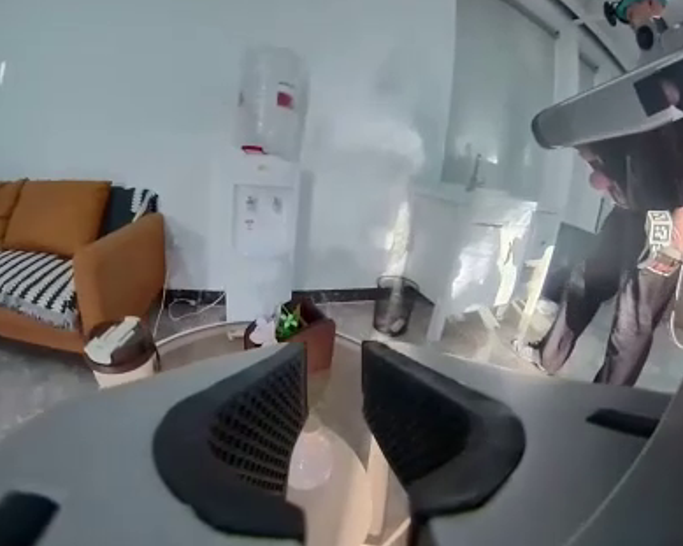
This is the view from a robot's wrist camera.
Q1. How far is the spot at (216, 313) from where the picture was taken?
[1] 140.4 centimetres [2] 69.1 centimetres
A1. [1]

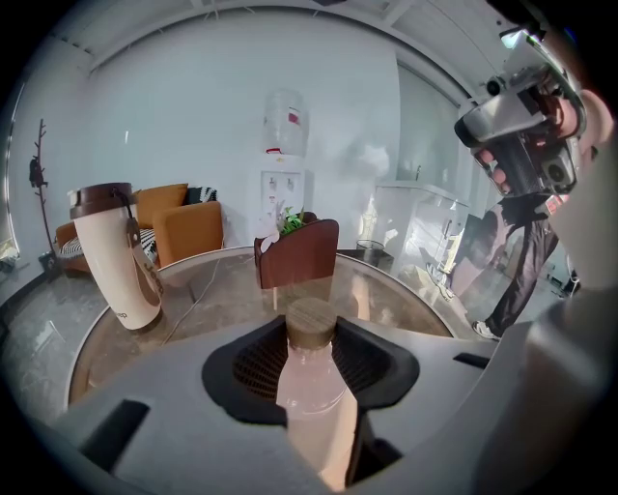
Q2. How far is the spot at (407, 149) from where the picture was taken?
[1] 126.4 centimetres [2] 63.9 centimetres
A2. [1]

